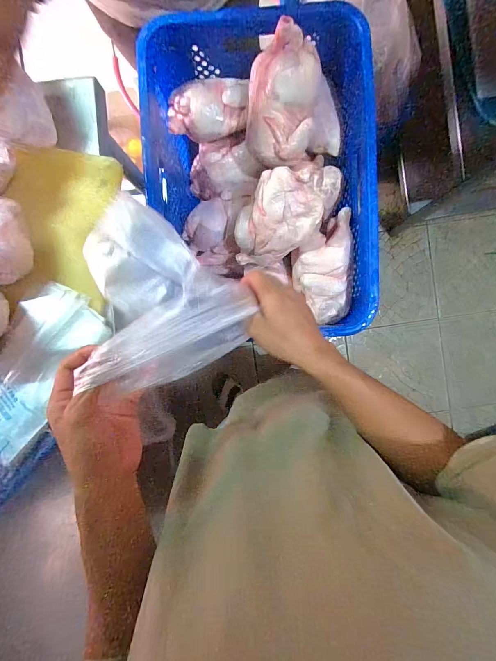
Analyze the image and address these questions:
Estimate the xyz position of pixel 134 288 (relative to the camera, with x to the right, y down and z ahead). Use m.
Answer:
(-0.127, -0.047, 0.361)

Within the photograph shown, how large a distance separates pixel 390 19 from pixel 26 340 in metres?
1.293

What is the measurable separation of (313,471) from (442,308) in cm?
133.4

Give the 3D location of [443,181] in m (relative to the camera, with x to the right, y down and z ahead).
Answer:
(0.632, -0.482, 1.042)

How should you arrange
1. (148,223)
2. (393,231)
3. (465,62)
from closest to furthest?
1. (148,223)
2. (465,62)
3. (393,231)

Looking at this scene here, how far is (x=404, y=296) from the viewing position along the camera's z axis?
1.381m

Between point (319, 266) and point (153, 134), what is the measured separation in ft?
1.175

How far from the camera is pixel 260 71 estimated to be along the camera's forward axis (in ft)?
1.653

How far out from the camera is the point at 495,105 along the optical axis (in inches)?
32.84

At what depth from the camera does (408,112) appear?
1.124 m

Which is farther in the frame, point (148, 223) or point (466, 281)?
point (466, 281)

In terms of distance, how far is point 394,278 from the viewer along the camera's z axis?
1.381 meters

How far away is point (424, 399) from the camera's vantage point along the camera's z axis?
1.415 meters

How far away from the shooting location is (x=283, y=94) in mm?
486

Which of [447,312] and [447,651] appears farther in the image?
[447,312]

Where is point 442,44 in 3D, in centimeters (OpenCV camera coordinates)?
(54.1, -79.5, 89.4)

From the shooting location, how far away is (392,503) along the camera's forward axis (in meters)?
0.245

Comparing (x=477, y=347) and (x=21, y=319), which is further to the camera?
(x=477, y=347)

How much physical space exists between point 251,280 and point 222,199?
32.4cm

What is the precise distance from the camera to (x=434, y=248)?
53.72 inches

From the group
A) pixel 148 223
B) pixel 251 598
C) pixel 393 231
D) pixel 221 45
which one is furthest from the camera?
pixel 393 231

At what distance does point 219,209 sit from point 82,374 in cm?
44.4

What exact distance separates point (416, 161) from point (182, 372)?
120.9cm
